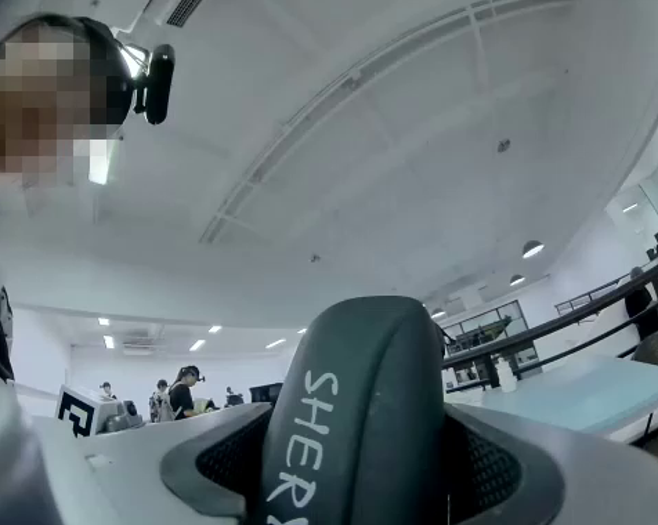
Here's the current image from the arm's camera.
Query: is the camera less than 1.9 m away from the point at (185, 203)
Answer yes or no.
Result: No.
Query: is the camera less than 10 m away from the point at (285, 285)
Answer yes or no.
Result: Yes.
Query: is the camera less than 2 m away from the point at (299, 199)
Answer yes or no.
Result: No.
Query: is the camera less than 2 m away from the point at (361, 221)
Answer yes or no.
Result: No.
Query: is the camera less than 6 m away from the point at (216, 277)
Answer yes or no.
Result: Yes.
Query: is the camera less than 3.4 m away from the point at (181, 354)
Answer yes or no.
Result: No.
